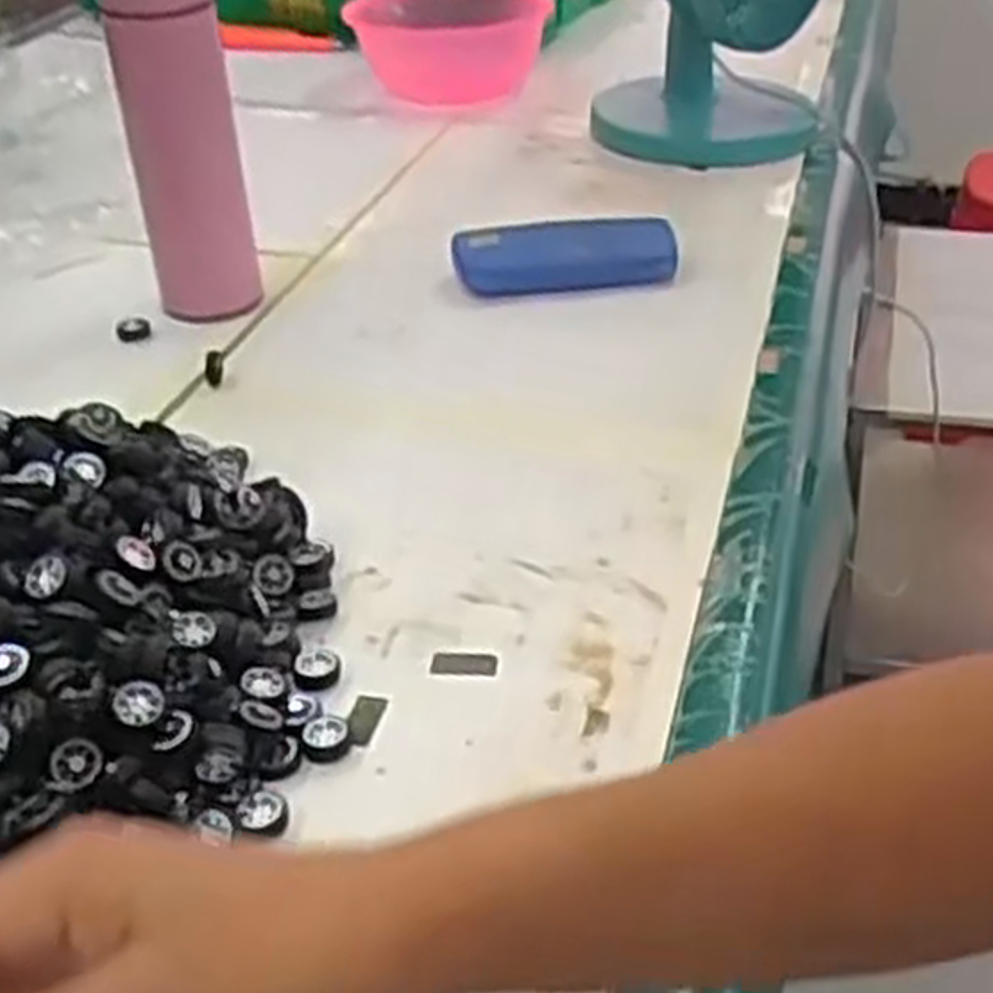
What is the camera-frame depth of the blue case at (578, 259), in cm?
91.9
